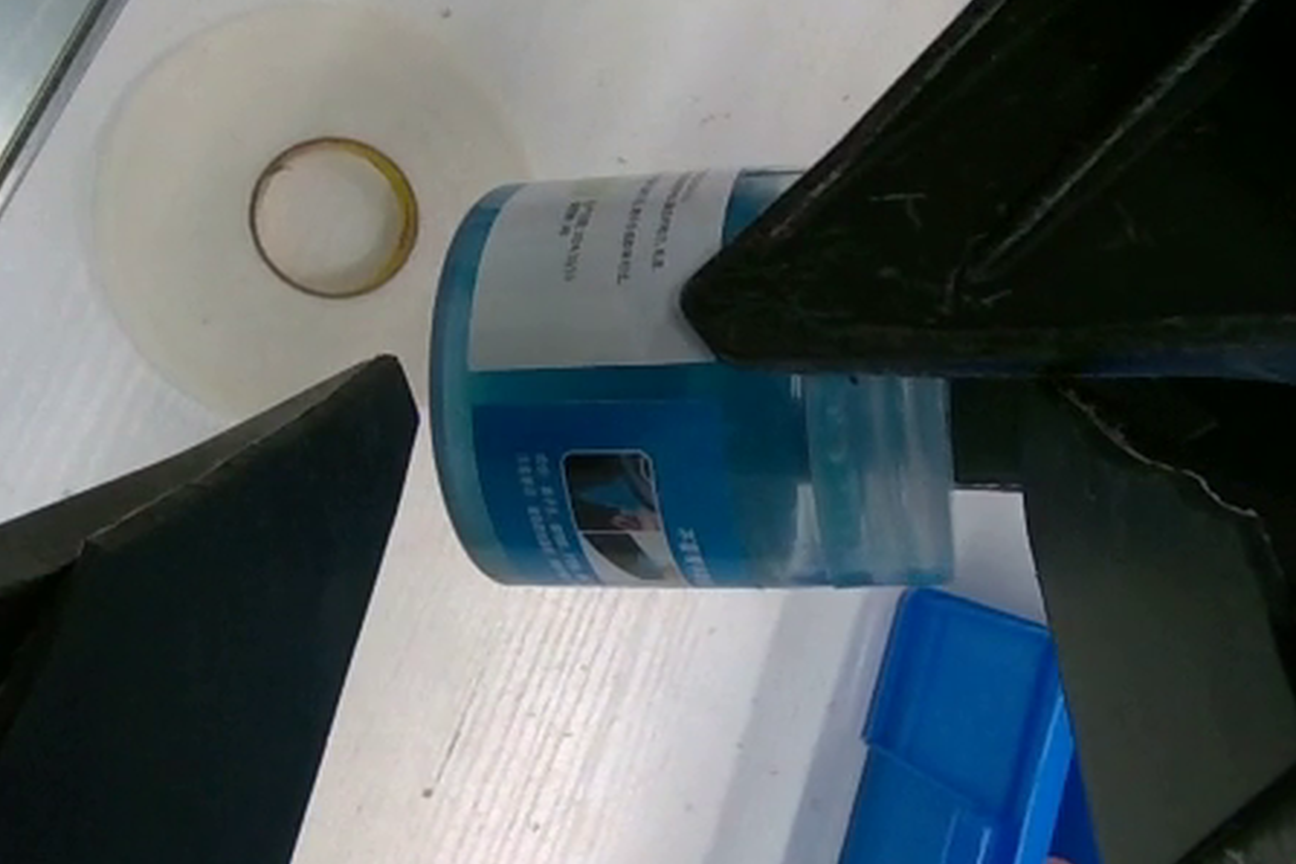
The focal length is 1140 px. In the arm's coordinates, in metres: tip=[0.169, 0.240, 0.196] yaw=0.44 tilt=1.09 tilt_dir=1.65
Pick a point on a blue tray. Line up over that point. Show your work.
Blue tray: at (966, 801)
Where the gripper would land: (709, 392)
Offset right in the image: about 0.166 m
Offset up in the image: about -0.124 m
Image right, in the arm's axes = (cos(yaw), sin(yaw)) = (cos(0.44), sin(0.44)) = (0.905, 0.426)
Image up, in the arm's axes = (-sin(yaw), cos(yaw)) = (-0.426, 0.905)
Move = offset right * image right + offset up * image up = 0.166 * (0.905, 0.426) + (-0.124) * (-0.426, 0.905) = (0.203, -0.042) m
Target = tip + move = (0.169, 0.240) + (0.203, -0.042) = (0.372, 0.198) m
Length of the move = sqrt(0.203^2 + (-0.042)^2) = 0.207 m
Lined up before moving (within 0.02 m)? 0.207 >= 0.02, so no
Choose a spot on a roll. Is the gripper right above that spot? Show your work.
Roll: at (297, 163)
Where the gripper would land: (709, 392)
Offset right in the image: about -0.015 m
Offset up in the image: about 0.055 m
Image right, in the arm's axes = (cos(yaw), sin(yaw)) = (cos(0.44), sin(0.44)) = (0.905, 0.426)
Image up, in the arm's axes = (-sin(yaw), cos(yaw)) = (-0.426, 0.905)
Move = offset right * image right + offset up * image up = -0.015 * (0.905, 0.426) + 0.055 * (-0.426, 0.905) = (-0.037, 0.043) m
Target = tip + move = (0.169, 0.240) + (-0.037, 0.043) = (0.132, 0.283) m
Length of the move = sqrt((-0.037)^2 + 0.043^2) = 0.057 m
Lined up (within 0.02 m)? 0.057 >= 0.02, so no
